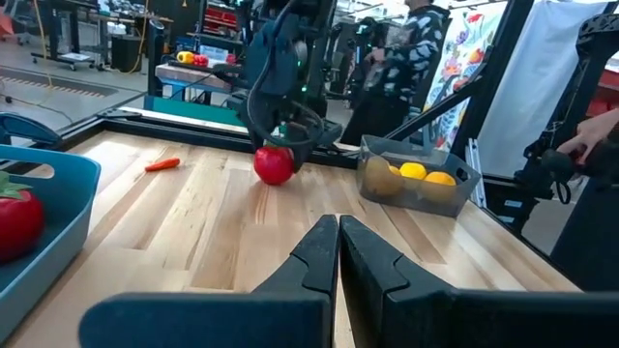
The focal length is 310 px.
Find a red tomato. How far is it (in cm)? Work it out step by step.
Pixel: (274, 163)
Edges: (253, 165), (293, 165)
Apparent span = 293 - 253 = 40 px
Real span ≈ 6.4 cm
Depth = focal length · real span / apparent span = 310 · 6.4 / 40 = 49.6 cm
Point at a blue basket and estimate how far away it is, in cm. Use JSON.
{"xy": [65, 192], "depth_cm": 29.4}
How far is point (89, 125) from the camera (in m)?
0.544
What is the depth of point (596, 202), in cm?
189.9
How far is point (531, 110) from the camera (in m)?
2.498
